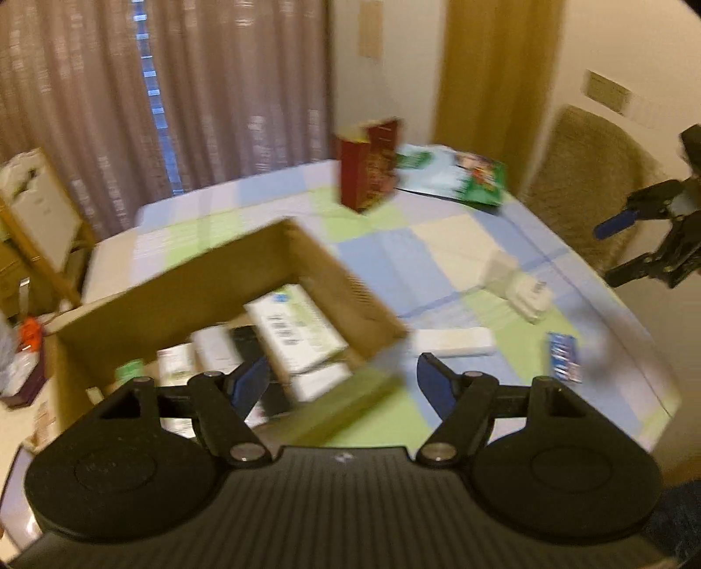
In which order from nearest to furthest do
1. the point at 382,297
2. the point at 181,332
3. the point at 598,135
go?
the point at 181,332 < the point at 382,297 < the point at 598,135

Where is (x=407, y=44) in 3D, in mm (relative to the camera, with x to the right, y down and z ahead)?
(183, -682, 757)

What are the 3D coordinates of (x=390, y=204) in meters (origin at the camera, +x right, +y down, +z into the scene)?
(0.090, -0.145, 0.620)

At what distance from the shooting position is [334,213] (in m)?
0.598

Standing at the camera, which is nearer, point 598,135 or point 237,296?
point 237,296

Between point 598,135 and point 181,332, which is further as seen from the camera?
point 598,135

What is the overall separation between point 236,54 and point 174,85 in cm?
30.6

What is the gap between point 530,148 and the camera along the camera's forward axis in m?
1.002

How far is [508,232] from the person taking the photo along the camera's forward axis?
572 millimetres

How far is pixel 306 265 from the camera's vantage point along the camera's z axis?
39.9 centimetres

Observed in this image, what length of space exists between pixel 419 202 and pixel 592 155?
2.161 ft

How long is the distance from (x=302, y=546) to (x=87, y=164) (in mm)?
1707

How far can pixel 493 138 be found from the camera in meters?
0.910

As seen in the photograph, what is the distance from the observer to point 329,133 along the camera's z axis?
154.7cm

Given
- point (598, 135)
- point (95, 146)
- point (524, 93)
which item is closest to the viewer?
point (598, 135)

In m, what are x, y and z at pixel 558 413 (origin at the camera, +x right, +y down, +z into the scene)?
(0.063, 0.039, 0.074)

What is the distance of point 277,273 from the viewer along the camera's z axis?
432 millimetres

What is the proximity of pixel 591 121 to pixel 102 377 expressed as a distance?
128.7cm

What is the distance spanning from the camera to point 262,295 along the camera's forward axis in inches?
17.32

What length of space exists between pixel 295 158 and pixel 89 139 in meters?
1.067

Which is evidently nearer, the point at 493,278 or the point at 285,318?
the point at 285,318

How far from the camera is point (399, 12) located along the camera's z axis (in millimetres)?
714

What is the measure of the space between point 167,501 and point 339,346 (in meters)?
0.345
